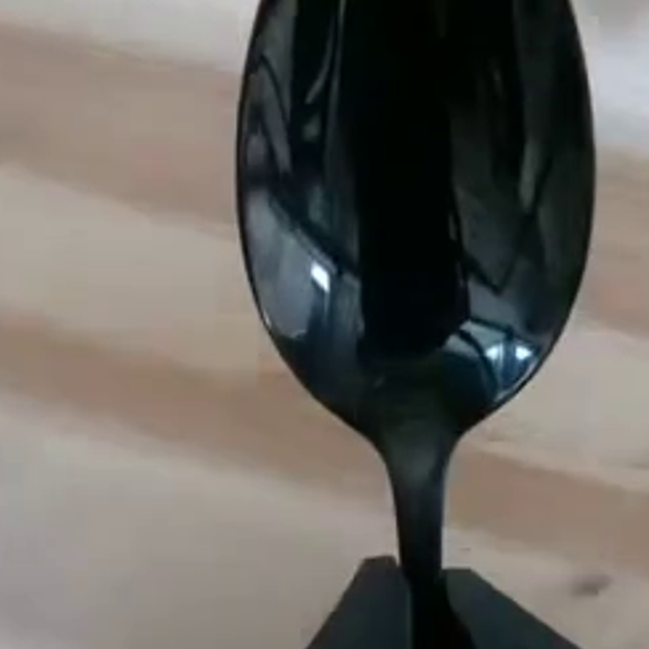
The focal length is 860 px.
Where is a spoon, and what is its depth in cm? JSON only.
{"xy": [416, 158], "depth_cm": 9.4}
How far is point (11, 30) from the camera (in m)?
0.173
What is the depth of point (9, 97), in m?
0.172
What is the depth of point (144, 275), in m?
0.166
